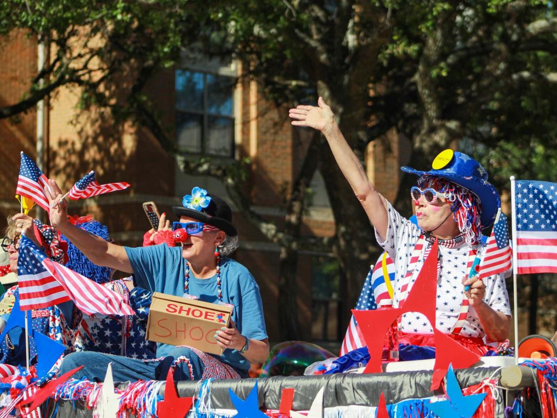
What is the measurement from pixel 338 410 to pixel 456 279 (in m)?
1.52

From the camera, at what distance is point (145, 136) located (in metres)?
31.6

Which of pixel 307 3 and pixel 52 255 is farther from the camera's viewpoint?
pixel 307 3

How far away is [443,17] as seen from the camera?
72.5 ft

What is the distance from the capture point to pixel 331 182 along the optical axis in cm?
2226

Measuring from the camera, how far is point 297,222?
89.5 feet

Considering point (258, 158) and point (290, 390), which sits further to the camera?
point (258, 158)

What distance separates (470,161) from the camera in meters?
8.64

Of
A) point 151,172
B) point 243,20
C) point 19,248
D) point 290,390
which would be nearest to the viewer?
point 290,390

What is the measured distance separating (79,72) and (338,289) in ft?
33.1

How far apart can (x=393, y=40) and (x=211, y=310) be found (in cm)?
1492

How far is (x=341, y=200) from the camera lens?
72.6 feet

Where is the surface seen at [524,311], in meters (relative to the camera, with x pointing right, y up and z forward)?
(5.85, -2.43, 40.60)

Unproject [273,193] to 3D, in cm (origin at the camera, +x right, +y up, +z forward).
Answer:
(-10, 31, 3503)

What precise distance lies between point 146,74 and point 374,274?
716 inches

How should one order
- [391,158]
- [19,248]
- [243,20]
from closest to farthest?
[19,248], [243,20], [391,158]

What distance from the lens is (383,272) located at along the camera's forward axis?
9.18 m

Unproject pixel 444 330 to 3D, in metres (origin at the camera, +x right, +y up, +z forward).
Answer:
(0.80, -0.58, 8.19)

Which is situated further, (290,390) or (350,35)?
(350,35)

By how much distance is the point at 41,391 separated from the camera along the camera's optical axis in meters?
9.08

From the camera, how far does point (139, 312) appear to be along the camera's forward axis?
34.2 ft

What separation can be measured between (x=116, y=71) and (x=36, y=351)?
18604 millimetres

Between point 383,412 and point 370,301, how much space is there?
2758 millimetres
